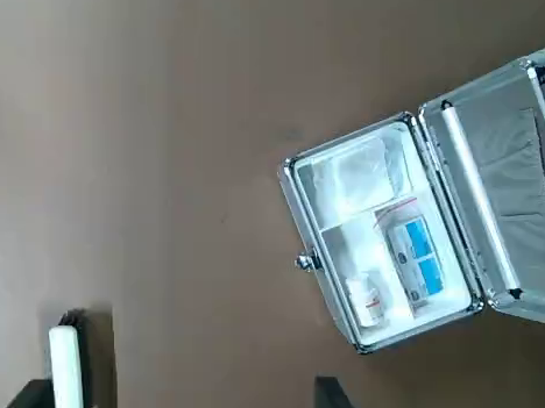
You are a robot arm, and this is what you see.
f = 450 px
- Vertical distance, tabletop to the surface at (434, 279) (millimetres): 90
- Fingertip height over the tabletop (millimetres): 493
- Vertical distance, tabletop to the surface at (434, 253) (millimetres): 90
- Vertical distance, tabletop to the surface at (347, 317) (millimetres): 107
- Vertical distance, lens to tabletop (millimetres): 645
